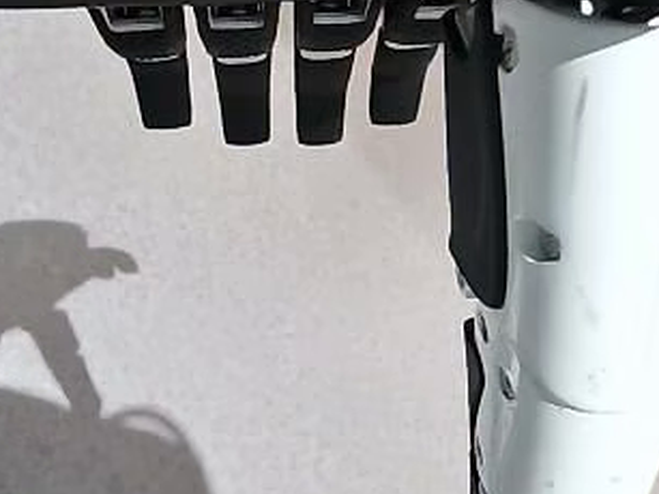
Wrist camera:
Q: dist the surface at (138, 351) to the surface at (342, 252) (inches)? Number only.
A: 9.6
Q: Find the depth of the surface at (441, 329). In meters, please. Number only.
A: 0.774
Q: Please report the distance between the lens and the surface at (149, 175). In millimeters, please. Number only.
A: 637
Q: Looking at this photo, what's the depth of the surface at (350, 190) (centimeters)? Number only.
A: 76.5
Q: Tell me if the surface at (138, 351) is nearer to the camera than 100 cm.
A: Yes.
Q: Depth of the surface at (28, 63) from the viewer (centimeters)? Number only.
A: 60.9
